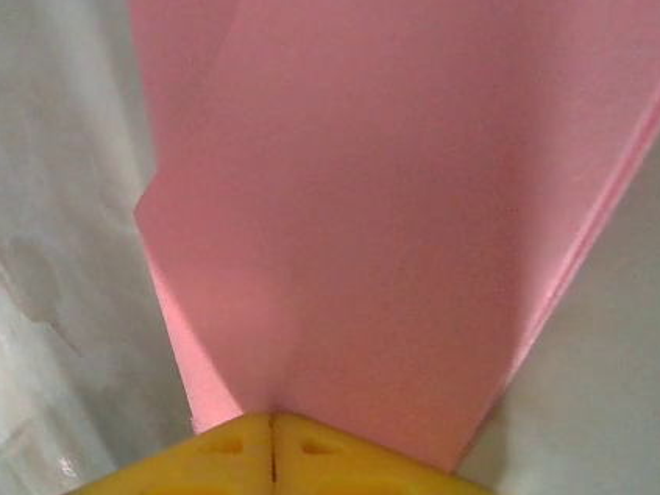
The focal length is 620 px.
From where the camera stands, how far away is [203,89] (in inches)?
3.05

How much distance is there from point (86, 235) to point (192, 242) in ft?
0.120

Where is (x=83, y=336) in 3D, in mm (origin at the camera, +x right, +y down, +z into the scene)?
(-57, 20, 137)

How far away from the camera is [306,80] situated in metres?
0.066

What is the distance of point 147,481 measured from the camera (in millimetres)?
70

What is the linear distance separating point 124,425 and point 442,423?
9.4cm

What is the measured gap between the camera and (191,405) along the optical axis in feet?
0.371

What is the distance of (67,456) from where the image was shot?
18.3 cm

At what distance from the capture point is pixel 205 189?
8.5 cm

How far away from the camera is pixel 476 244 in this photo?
6.0cm

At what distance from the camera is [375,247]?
6.8cm

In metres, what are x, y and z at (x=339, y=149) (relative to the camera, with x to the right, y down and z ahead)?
(0.001, -0.011, 0.066)

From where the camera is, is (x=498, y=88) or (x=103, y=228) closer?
(x=498, y=88)

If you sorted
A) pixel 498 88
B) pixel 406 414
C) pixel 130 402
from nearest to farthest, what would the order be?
pixel 498 88, pixel 406 414, pixel 130 402

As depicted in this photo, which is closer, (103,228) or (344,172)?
(344,172)

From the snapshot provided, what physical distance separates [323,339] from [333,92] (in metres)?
0.032

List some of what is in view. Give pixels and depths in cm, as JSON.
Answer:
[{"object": "folded pink paper", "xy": [393, 114], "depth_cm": 6.0}]
